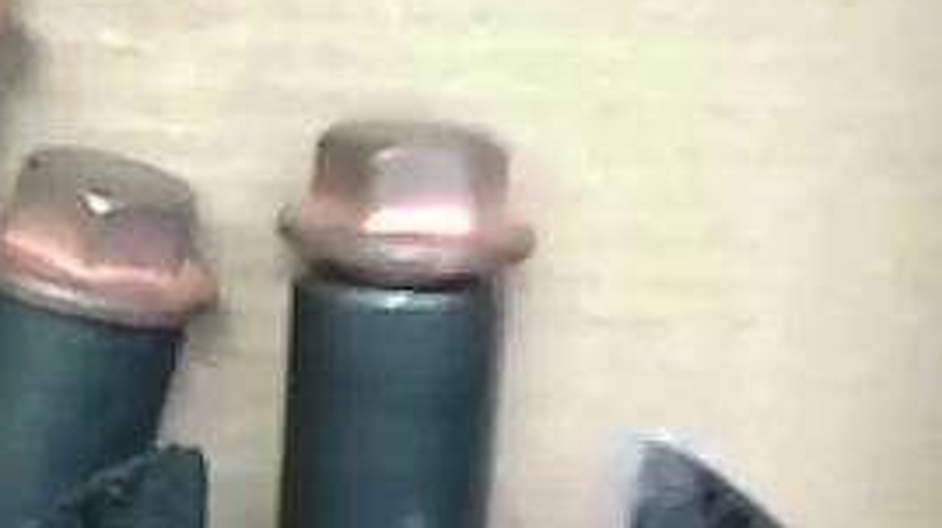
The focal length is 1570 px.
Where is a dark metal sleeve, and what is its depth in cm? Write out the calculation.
Position in the image: (390, 368)
Opposite edges: (281, 483), (483, 495)
Size in the image = √((483 - 281)² + (495 - 483)²) = 202 px
Actual size ≈ 1.7 cm
Depth = focal length · actual size / size in the image = 1570 · 1.7 / 202 = 13.2 cm
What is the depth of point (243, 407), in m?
0.144
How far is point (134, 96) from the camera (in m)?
0.138
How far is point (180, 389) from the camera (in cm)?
14.3
